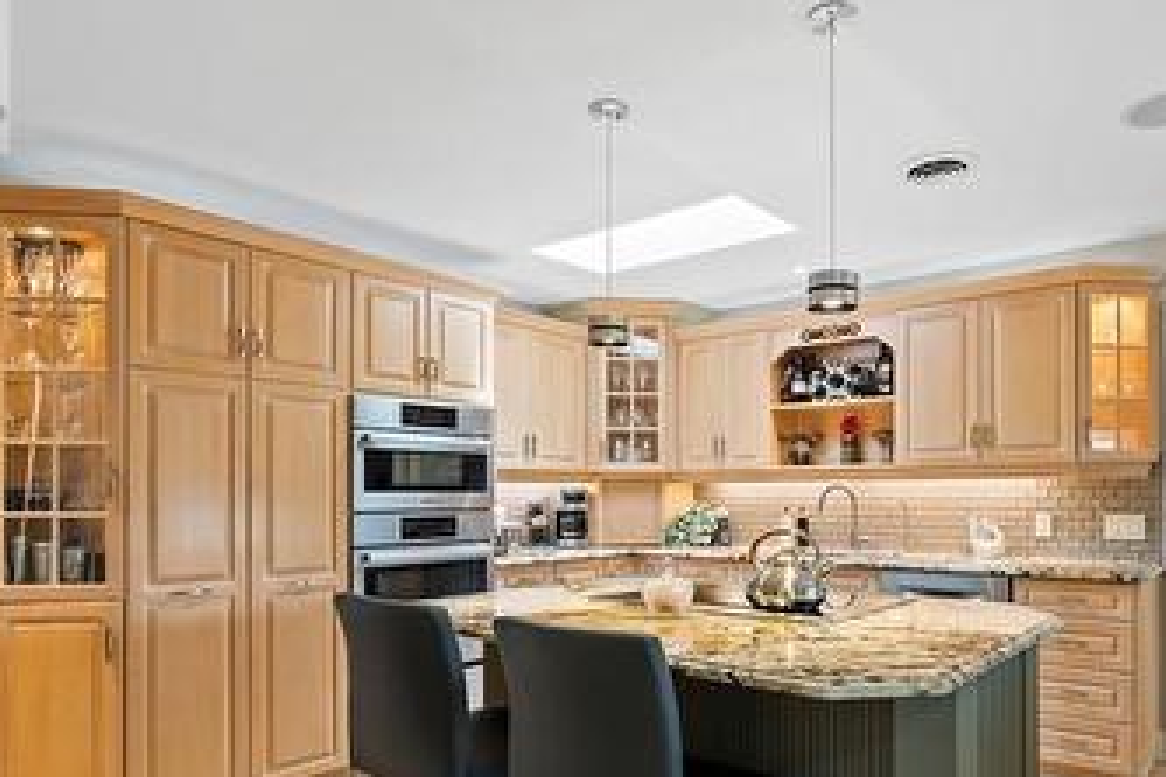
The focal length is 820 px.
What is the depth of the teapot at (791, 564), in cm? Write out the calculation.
Opposite edges: (796, 516), (796, 613)
Physical span ≈ 28.0 cm
Span in the image = 613 − 516 = 97 px
Depth = focal length × physical span ÷ span in the image = 820 × 28.0 ÷ 97 = 236.7 cm
